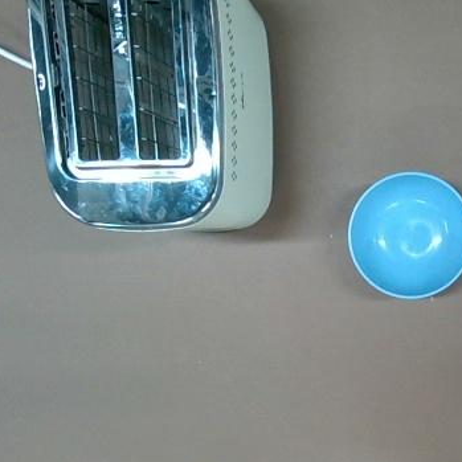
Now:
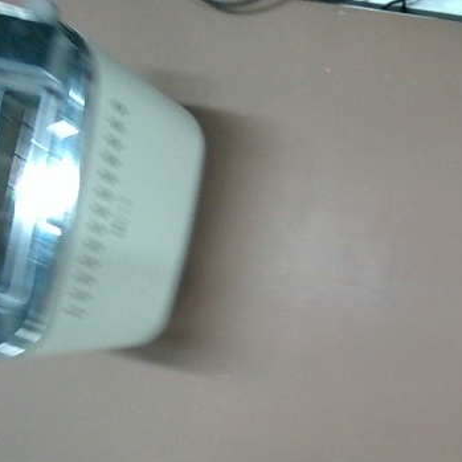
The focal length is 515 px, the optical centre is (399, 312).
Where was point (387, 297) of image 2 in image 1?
[456, 128]
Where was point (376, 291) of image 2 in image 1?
[446, 126]
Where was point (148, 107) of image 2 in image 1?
out of view
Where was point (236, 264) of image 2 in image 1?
[316, 131]
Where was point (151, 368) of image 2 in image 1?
[263, 243]
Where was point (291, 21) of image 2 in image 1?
out of view
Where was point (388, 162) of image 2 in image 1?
[431, 7]
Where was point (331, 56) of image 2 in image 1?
out of view
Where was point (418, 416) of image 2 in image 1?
out of view
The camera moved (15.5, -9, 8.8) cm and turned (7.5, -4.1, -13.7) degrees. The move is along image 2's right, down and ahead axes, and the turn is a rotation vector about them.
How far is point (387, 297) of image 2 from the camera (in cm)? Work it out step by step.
Same point in image 1: (456, 128)
Lens distortion: small
With the camera's turn undone = (456, 128) rotated by (-7.5, 4.1, 13.7) degrees = (524, 221)
Parallax in x = 524 − 387 = 137 px
Pixels from centre = 524 − 399 = 125 px
Depth = (focal length × move right − pixels from centre × move ahead) / parallax = (515 × 15.5 − 125 × 8.8) / 137 = (7982.5 − 1100) / 137 = 6882.5 / 137 = 50.2 cm
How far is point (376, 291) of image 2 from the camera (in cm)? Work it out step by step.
Same point in image 1: (446, 126)
Lens distortion: small
With the camera's turn undone = (446, 126) rotated by (-7.5, 4.1, 13.7) degrees = (515, 217)
Parallax in x = 515 − 376 = 139 px
Pixels from centre = 515 − 399 = 116 px
Depth = (focal length × move right − pixels from centre × move ahead) / parallax = (515 × 15.5 − 116 × 8.8) / 139 = (7982.5 − 1020.8) / 139 = 6961.7 / 139 = 50.1 cm
